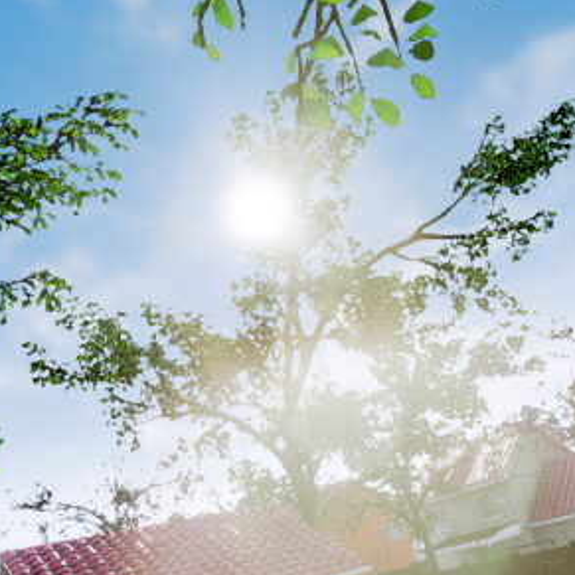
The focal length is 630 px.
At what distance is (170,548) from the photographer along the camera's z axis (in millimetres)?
21386

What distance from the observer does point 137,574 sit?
1953cm

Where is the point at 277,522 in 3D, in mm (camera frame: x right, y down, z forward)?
(-339, 9548, 24280)

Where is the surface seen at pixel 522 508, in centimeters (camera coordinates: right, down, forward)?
(1412, 1338, 3539)

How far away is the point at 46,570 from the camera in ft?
63.5

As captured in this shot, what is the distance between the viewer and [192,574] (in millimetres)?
19664

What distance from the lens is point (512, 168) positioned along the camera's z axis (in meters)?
31.2

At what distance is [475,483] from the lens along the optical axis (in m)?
37.2

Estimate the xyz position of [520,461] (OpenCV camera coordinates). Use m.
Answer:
(14.61, 11.02, 37.31)

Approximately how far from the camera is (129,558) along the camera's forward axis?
2047 centimetres

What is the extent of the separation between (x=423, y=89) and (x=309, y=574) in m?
19.5

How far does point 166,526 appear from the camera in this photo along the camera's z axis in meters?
23.4

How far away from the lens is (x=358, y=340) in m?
33.5
